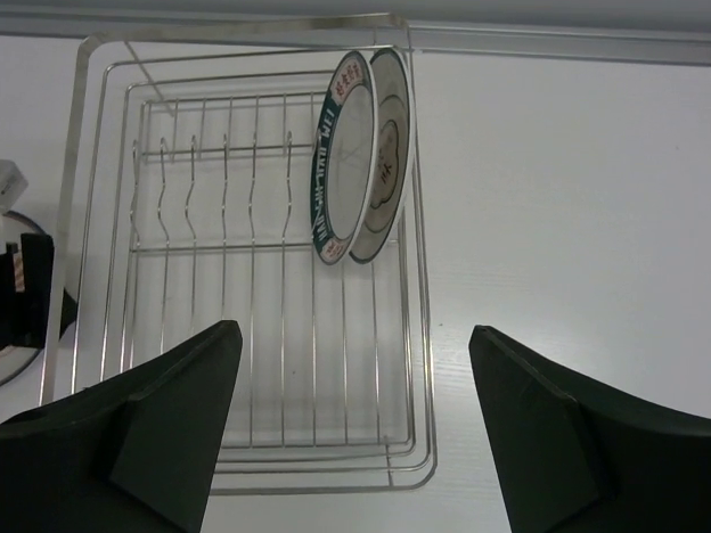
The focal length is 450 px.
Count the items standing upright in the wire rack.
Two

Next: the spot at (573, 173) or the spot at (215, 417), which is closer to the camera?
the spot at (215, 417)

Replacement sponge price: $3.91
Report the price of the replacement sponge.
$3.91

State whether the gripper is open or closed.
The gripper is open.

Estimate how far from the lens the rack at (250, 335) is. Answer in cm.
roughly 45.3 centimetres

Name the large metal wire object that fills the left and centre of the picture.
A dish rack

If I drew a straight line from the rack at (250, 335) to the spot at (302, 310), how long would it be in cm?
roughly 5.8 centimetres

